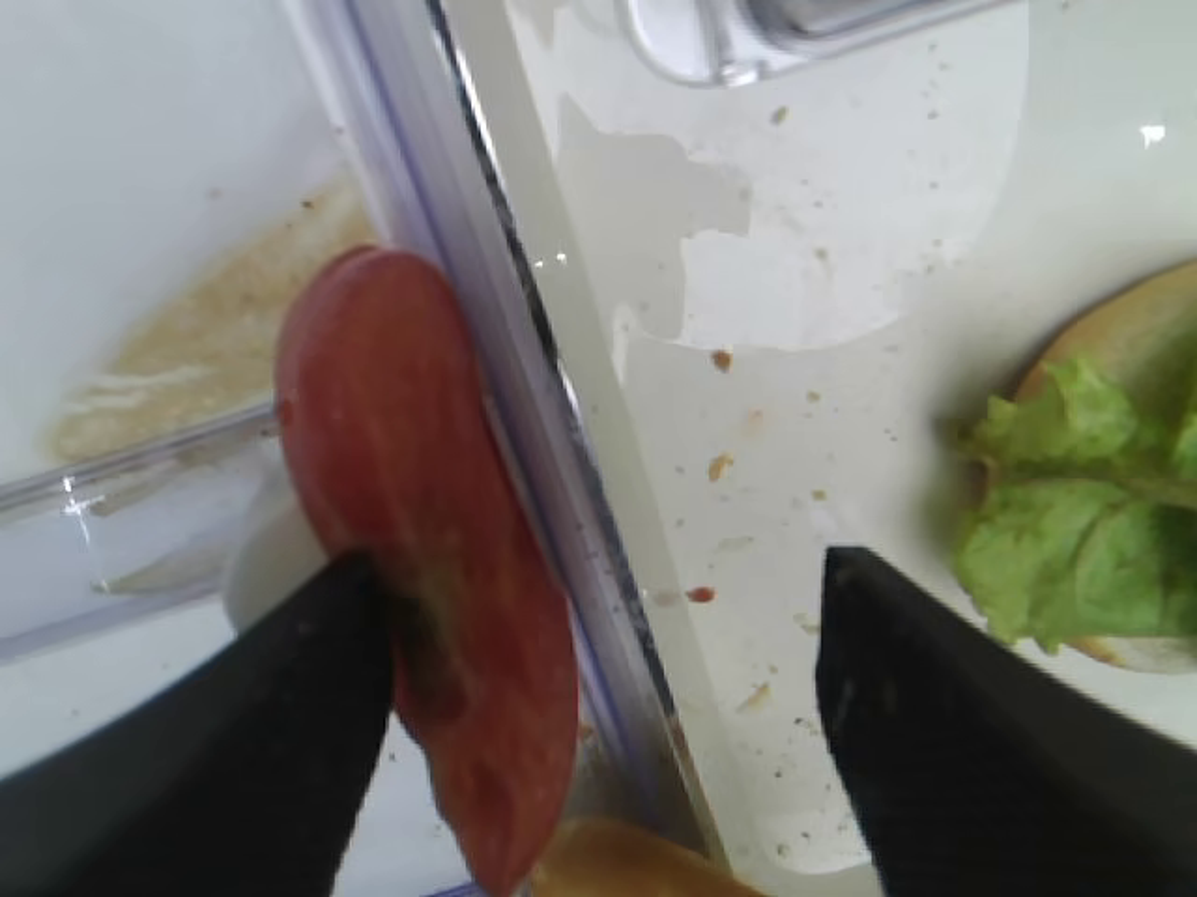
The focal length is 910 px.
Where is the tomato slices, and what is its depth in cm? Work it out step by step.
Location: (438, 619)
Edges: (329, 266), (544, 848)
Span in pixels = sqrt((544 - 329)^2 + (848 - 266)^2) = 620 px
Physical span: about 8.8 cm
Depth = focal length * physical span / span in pixels = 910 * 8.8 / 620 = 12.9 cm
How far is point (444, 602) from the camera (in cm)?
12.1
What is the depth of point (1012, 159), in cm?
16.5
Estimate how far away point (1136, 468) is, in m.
0.156
